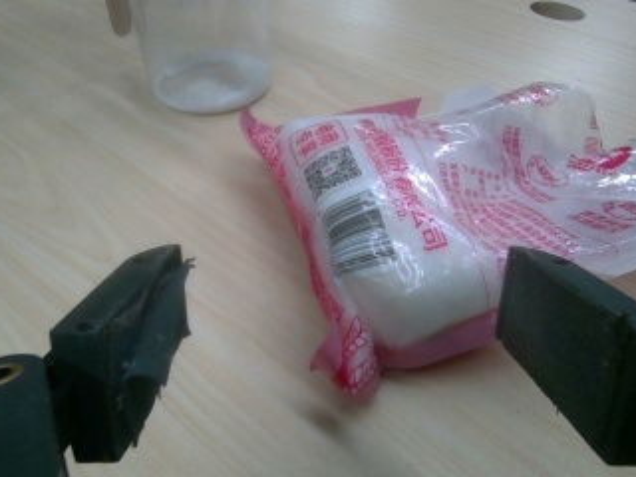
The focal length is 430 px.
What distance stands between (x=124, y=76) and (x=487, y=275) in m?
0.278

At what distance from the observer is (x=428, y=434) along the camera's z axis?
14.7 centimetres

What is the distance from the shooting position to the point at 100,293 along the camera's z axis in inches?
2.90

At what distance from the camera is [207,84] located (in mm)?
252

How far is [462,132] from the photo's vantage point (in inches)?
7.15

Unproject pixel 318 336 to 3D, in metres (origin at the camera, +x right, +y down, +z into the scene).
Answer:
(0.000, 0.039, 0.170)

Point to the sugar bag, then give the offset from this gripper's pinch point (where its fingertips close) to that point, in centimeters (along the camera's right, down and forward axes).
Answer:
(438,229), offset (3.5, -0.9, 3.1)

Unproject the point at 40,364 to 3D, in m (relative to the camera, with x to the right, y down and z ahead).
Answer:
(-0.040, 0.018, 0.061)

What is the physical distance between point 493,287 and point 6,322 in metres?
0.183

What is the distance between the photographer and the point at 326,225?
6.01 inches

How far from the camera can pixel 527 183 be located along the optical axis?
0.188 m

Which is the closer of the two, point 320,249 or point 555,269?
point 555,269

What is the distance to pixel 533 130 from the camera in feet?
0.655

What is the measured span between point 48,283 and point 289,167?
0.115 meters

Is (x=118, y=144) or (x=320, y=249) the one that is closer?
(x=320, y=249)

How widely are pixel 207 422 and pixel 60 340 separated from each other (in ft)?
0.318

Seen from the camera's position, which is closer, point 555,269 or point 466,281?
point 555,269

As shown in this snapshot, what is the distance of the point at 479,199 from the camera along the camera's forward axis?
167 millimetres
